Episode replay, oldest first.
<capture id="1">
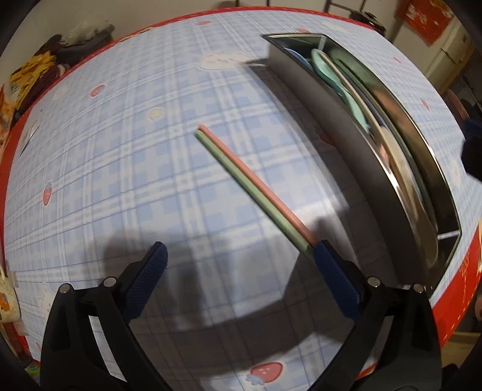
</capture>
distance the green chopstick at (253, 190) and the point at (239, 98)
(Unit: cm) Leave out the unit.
9.4
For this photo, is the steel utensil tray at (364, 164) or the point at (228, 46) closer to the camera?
steel utensil tray at (364, 164)
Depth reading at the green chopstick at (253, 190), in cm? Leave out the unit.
13.1
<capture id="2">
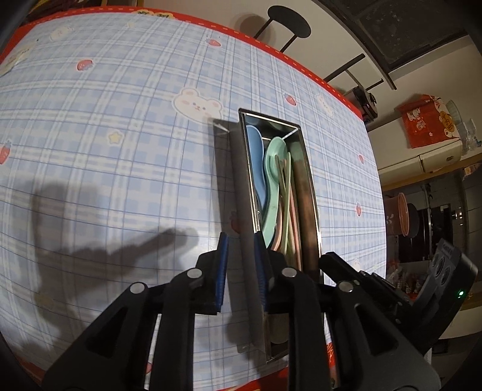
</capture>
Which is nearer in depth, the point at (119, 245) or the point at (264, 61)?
point at (119, 245)
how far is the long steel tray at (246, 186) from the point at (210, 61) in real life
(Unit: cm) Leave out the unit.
22.0
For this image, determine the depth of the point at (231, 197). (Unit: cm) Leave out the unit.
20.7
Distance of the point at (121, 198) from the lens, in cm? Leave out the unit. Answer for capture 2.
14.9
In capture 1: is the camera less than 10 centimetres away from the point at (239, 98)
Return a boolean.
false
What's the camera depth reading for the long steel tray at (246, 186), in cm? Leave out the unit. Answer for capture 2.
18.0
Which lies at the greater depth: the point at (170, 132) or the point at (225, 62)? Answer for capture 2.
point at (225, 62)
